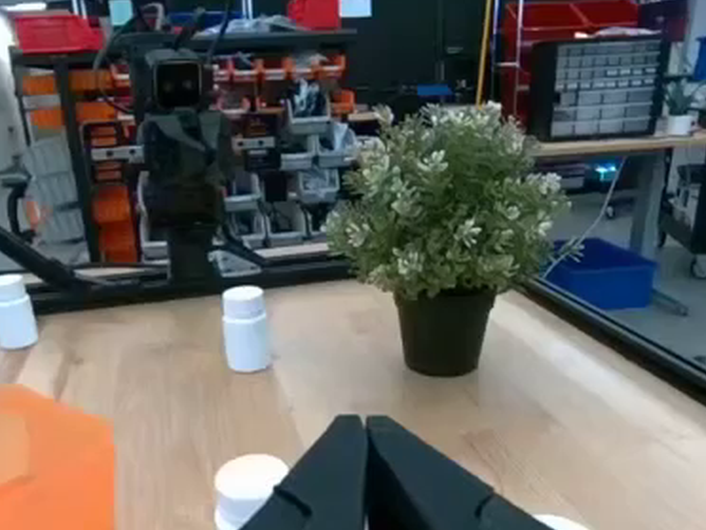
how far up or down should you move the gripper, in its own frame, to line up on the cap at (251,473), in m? down: 0.110 m
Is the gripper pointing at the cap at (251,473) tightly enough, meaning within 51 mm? no
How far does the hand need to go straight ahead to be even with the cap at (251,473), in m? 0.155 m
